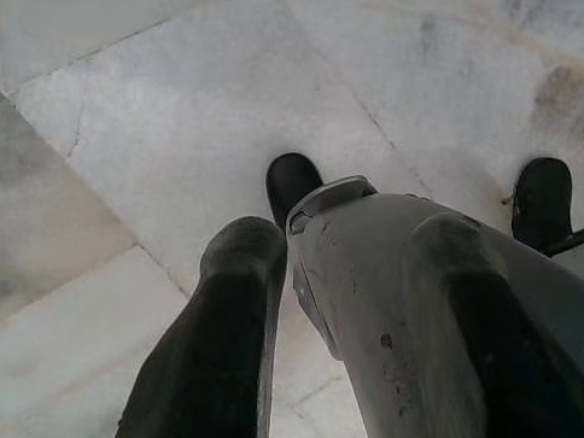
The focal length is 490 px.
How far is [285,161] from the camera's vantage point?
0.58 metres

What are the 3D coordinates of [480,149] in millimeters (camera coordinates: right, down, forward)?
(234, -87, 604)

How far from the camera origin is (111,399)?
0.63 meters

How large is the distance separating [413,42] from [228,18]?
0.22 metres

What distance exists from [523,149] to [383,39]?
22.2 cm

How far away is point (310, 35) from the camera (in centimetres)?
56.6

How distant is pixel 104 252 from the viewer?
59.8 centimetres

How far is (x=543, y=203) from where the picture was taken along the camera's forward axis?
0.58 m

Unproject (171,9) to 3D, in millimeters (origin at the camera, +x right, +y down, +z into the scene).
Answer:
(-134, -235, 555)

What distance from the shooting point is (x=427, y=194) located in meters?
0.61

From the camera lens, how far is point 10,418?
63.5cm

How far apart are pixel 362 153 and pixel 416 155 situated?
73 millimetres

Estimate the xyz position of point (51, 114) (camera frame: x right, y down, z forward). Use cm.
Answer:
(-27.5, -12.0, 57.0)

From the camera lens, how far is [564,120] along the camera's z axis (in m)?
0.60

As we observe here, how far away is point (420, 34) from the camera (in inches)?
22.67

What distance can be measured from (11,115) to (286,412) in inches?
19.37

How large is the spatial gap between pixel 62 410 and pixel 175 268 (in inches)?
9.49

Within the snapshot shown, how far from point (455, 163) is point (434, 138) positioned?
41mm
